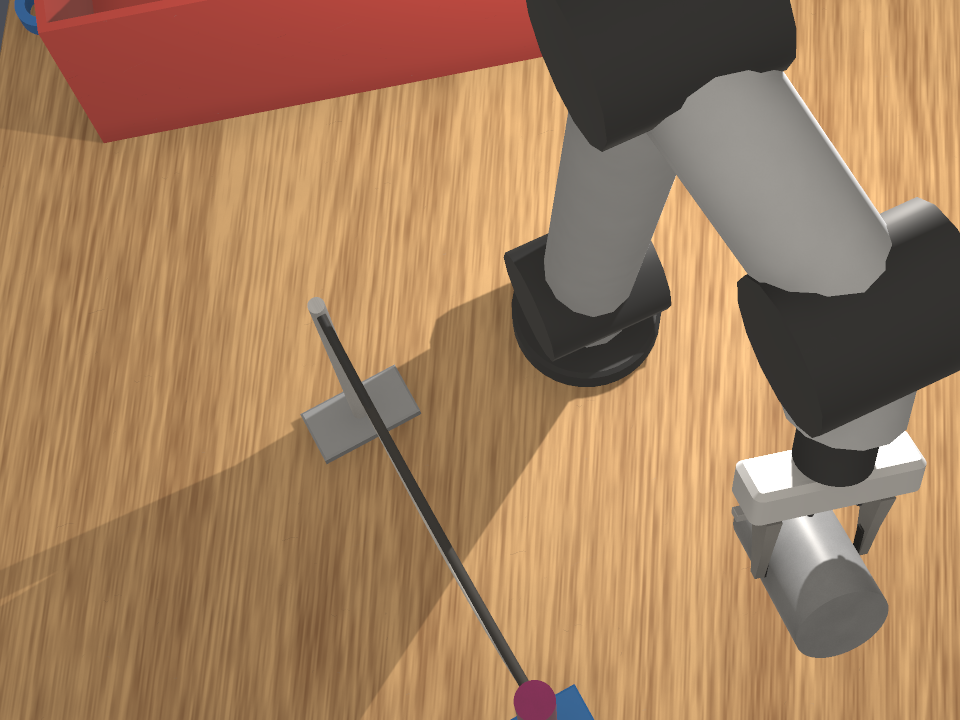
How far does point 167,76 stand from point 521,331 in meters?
0.399

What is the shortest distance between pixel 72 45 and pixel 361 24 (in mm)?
256

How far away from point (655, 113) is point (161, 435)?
80.6 cm

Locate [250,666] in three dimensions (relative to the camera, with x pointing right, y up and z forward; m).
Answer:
(-0.201, -0.269, 1.528)

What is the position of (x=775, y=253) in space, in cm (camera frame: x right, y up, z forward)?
(16.3, 5.9, 96.0)

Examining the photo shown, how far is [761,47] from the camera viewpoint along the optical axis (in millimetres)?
910

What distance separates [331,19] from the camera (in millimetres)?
1554

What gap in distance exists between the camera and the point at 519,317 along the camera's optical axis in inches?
62.14

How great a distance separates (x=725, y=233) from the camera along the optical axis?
3.189 ft

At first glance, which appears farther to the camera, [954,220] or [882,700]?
[954,220]

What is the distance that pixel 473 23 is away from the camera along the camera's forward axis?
160.9 cm

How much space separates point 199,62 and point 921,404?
722mm

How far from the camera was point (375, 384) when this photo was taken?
1.587 m

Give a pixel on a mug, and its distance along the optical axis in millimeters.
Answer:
(820, 585), 1115 millimeters

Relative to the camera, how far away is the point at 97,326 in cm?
163.3

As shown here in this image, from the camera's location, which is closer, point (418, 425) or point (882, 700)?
point (882, 700)

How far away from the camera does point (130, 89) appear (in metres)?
1.603

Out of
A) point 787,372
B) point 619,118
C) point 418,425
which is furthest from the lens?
point 418,425
